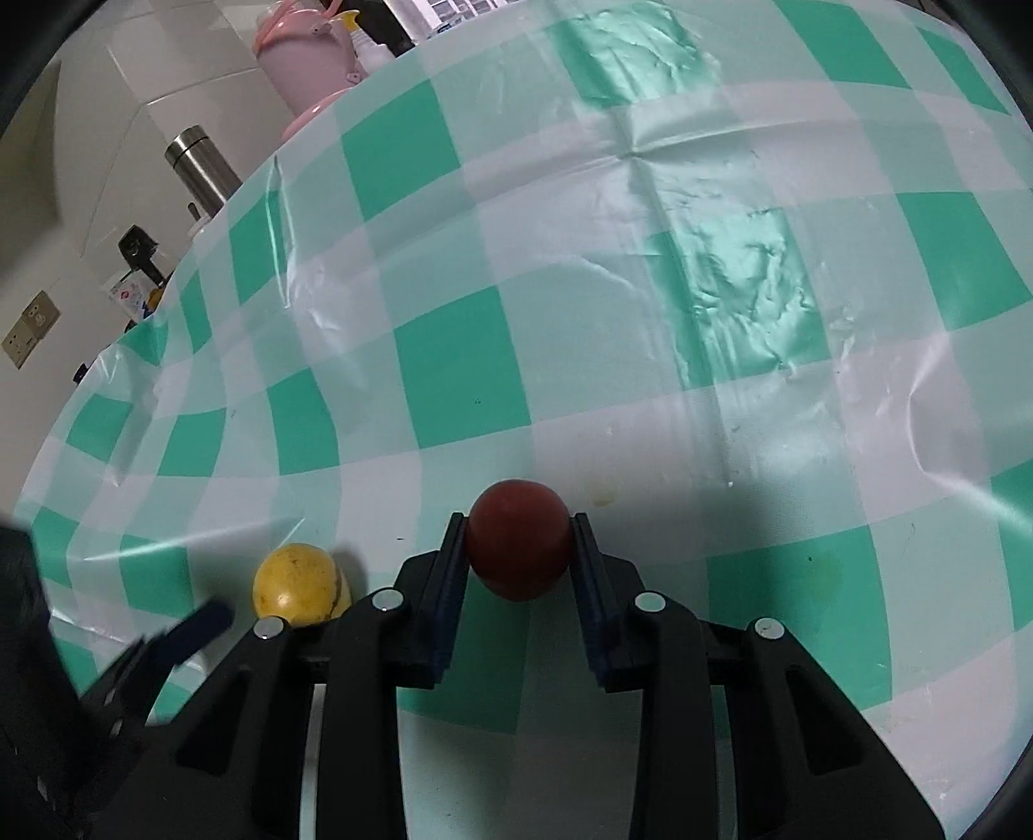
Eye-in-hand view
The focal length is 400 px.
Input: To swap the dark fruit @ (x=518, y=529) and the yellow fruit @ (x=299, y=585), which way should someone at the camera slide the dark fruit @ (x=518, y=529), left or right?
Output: Left
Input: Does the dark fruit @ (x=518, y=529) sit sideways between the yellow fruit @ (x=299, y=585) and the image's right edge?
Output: Yes
